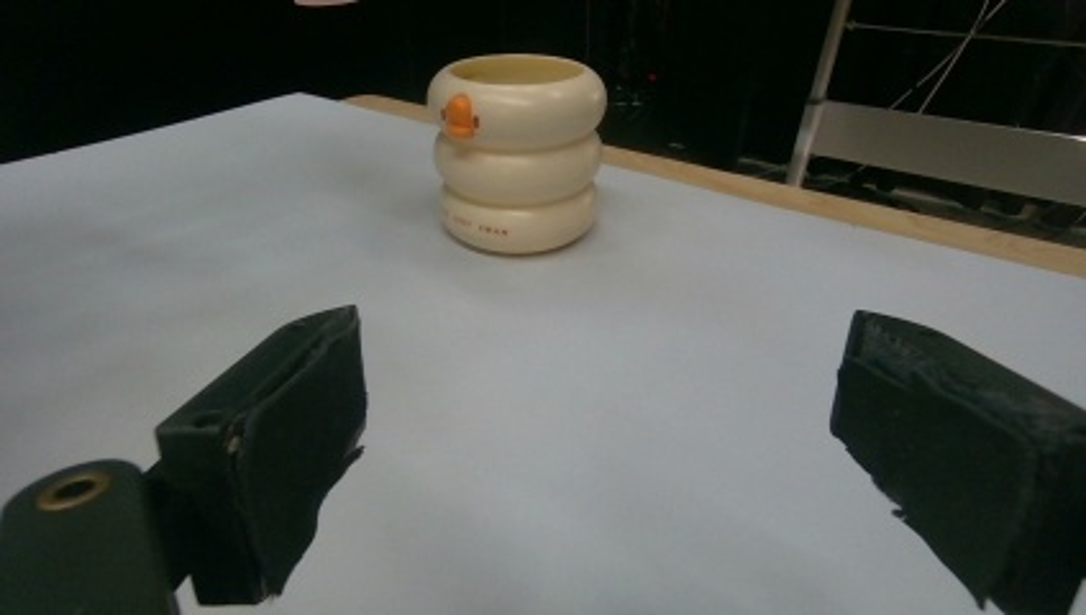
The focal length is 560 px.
Input: How much jaw opening does the cream holder at (x=518, y=106) require (centimetres)?
Output: 9.6
